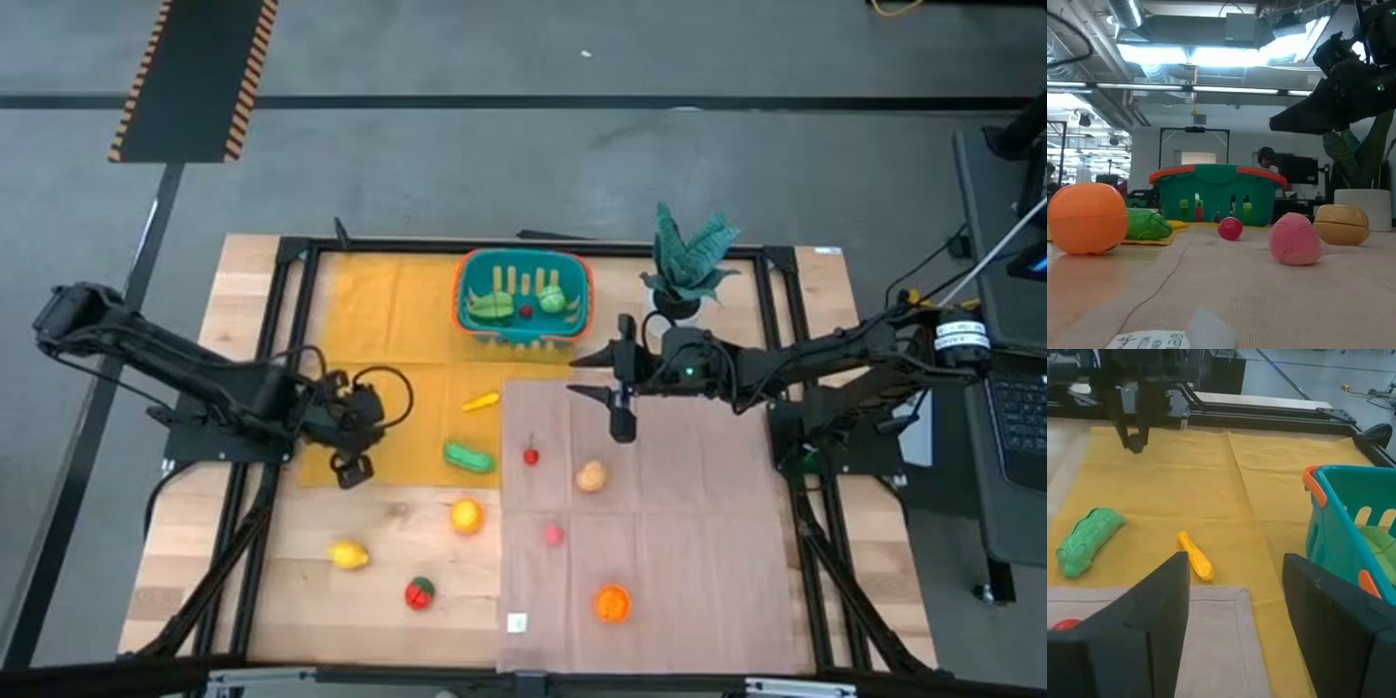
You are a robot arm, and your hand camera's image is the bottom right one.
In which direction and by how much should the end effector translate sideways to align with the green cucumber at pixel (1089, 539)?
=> left 11.3 centimetres
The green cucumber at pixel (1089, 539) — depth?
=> 28.4 centimetres
